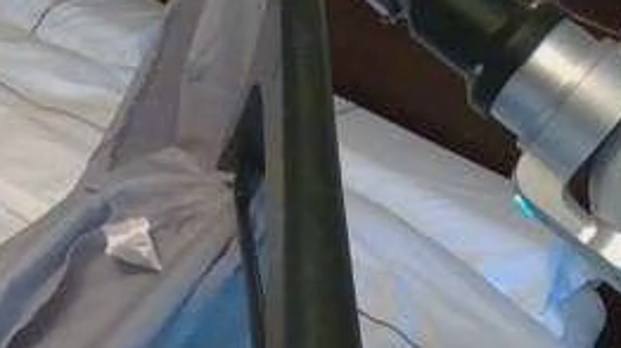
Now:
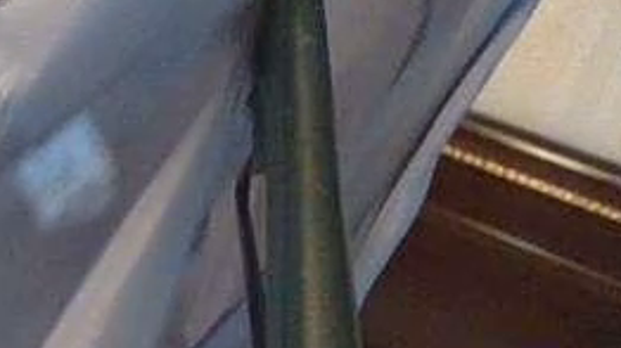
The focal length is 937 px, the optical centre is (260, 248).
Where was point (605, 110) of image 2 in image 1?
out of view
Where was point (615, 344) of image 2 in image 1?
out of view
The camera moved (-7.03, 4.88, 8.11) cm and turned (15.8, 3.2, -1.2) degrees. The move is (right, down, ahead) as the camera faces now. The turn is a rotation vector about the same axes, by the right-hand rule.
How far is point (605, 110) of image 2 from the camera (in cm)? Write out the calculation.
Match in image 1: out of view, so can't triangulate
Depth by eye: about 176.9 cm
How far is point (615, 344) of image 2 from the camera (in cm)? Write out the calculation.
Match in image 1: out of view, so can't triangulate
Depth by eye: about 169.7 cm
